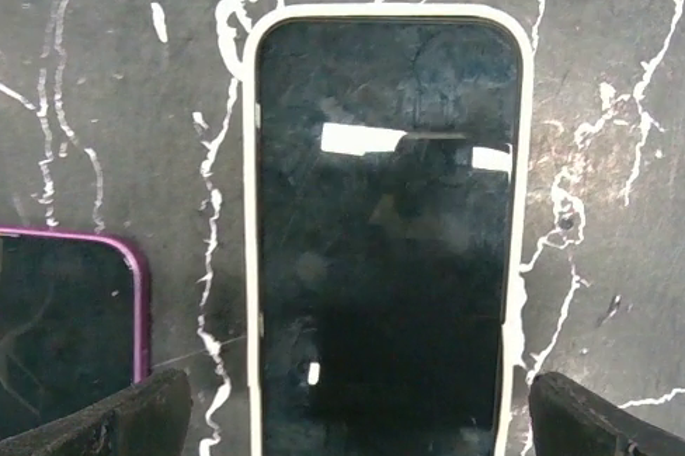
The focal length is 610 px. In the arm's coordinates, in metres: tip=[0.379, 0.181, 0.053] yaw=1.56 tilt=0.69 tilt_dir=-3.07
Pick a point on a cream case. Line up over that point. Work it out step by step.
Cream case: pixel (385, 264)
Where the gripper would land: (366, 355)
Error right in the picture ~ 0.006 m
Error up in the picture ~ 0.027 m
Picture right, in the arm's axes = (cos(yaw), sin(yaw)) = (cos(1.56), sin(1.56)) = (0.011, 1.000)
Picture up, in the arm's axes = (-sin(yaw), cos(yaw)) = (-1.000, 0.011)
Move = error right * picture right + error up * picture up = 0.006 * (0.011, 1.000) + 0.027 * (-1.000, 0.011) = (-0.027, 0.006) m
Goal = tip + move = (0.379, 0.181) + (-0.027, 0.006) = (0.352, 0.187) m
Distance to move = sqrt((-0.027)**2 + 0.006**2) = 0.028 m
Lined up before the move (within 0.02 m)? 0.028 >= 0.02, so no
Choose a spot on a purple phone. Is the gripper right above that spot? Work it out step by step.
Purple phone: pixel (24, 341)
Where the gripper would land: (366, 355)
Error right in the picture ~ -0.105 m
Error up in the picture ~ 0.002 m
Picture right, in the arm's axes = (cos(yaw), sin(yaw)) = (cos(1.56), sin(1.56)) = (0.011, 1.000)
Picture up, in the arm's axes = (-sin(yaw), cos(yaw)) = (-1.000, 0.011)
Move = error right * picture right + error up * picture up = -0.105 * (0.011, 1.000) + 0.002 * (-1.000, 0.011) = (-0.003, -0.105) m
Goal = tip + move = (0.379, 0.181) + (-0.003, -0.105) = (0.376, 0.076) m
Distance to move = sqrt((-0.003)**2 + (-0.105)**2) = 0.105 m
Lined up (within 0.02 m)? 0.105 >= 0.02, so no
